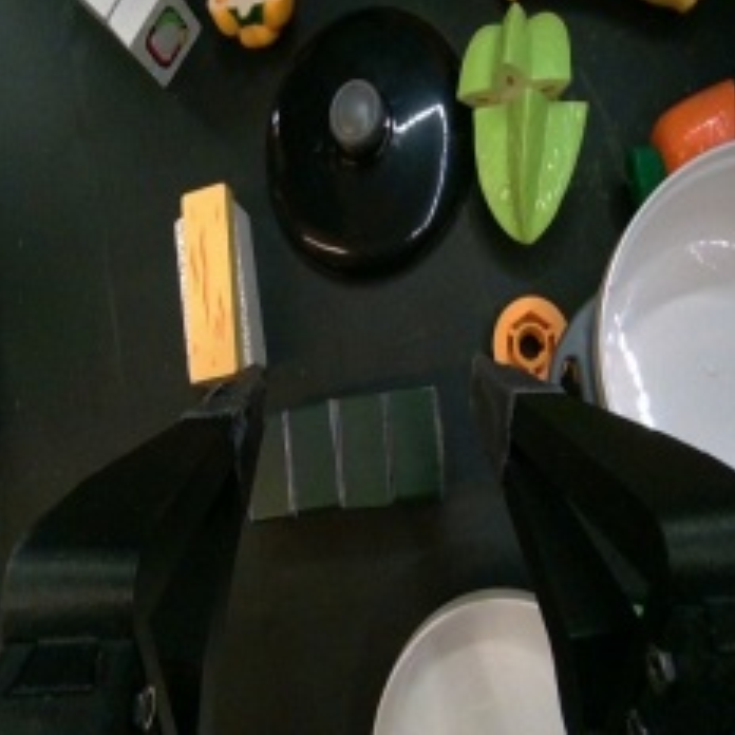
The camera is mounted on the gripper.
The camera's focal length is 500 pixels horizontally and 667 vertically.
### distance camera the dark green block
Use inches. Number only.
8.9

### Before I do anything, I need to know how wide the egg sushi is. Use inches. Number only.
1.5

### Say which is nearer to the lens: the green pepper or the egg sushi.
green pepper

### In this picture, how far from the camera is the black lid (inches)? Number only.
10.0

